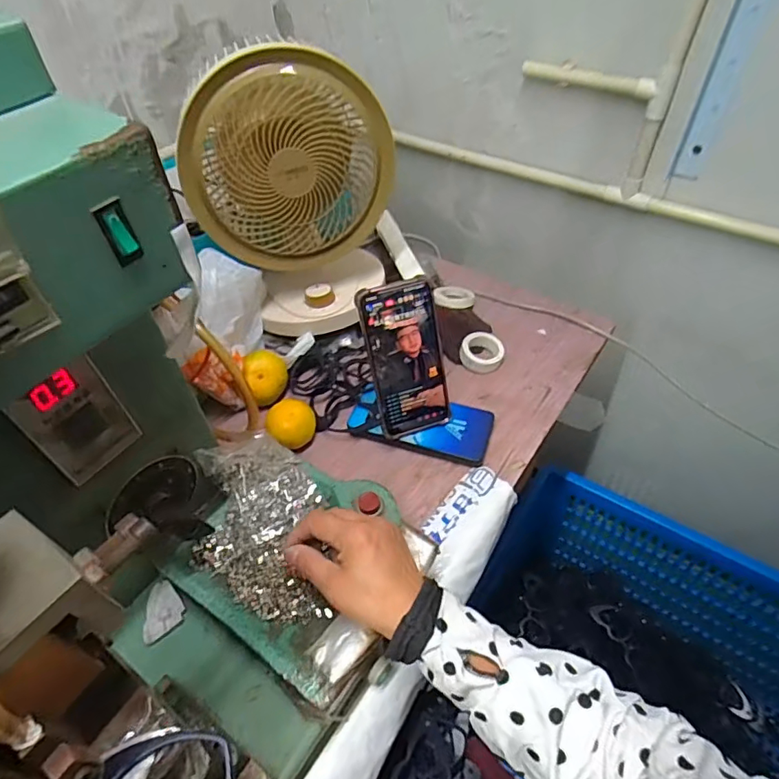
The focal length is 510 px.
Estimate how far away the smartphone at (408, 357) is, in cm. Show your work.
Edge pixels: (390, 283), (421, 430)
Physical size across the line of sight ≈ 15.7 cm
Apparent size = √((421 − 390)² + (430 − 283)²) = 150 px
Depth = focal length × physical size / apparent size = 510 × 15.7 / 150 = 53.4 cm
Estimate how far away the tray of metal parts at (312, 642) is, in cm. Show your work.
Edge pixels: (165, 562), (334, 710)
Physical size across the line of sight ≈ 18.7 cm
Apparent size = √((334 − 165)² + (710 − 562)²) = 225 px
Depth = focal length × physical size / apparent size = 510 × 18.7 / 225 = 42.4 cm
